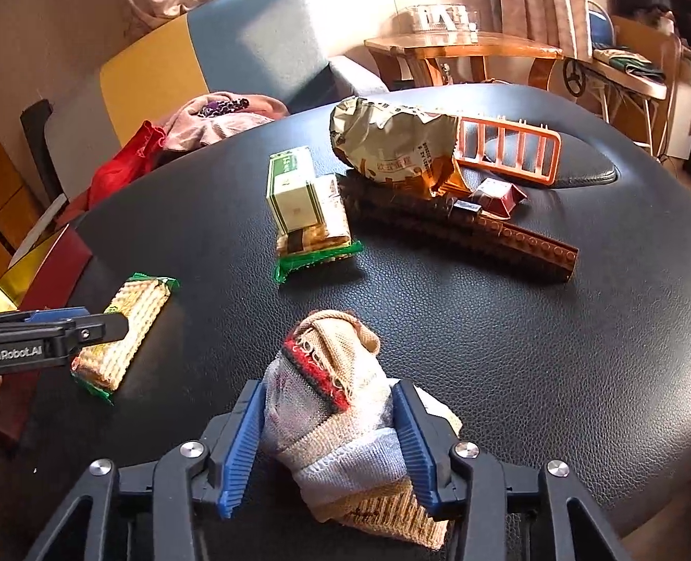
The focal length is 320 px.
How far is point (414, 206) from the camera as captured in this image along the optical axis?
19.9cm

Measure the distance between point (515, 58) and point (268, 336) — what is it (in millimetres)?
1592

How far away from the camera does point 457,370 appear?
5.54 inches

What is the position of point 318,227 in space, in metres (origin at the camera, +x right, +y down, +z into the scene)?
(-0.017, -0.034, 0.204)

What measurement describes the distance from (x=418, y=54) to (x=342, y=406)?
0.843 meters

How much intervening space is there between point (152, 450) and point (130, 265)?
21.1 centimetres

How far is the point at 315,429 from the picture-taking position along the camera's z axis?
0.102 metres

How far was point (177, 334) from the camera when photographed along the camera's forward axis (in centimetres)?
19.6

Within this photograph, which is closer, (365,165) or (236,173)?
(365,165)

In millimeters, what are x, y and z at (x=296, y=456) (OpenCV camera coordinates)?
(-17, 61, 100)

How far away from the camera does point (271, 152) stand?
36.7cm

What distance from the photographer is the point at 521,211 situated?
0.208 meters

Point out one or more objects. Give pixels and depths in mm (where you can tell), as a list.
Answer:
- orange rack (511,147)
- rolled sock (329,397): 107 mm
- small red packet (498,197): 191 mm

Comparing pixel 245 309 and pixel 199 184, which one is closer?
pixel 245 309

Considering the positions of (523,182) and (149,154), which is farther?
(149,154)

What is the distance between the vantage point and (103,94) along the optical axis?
0.744 meters

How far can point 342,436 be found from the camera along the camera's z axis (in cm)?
10.0

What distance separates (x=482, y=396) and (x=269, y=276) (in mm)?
152
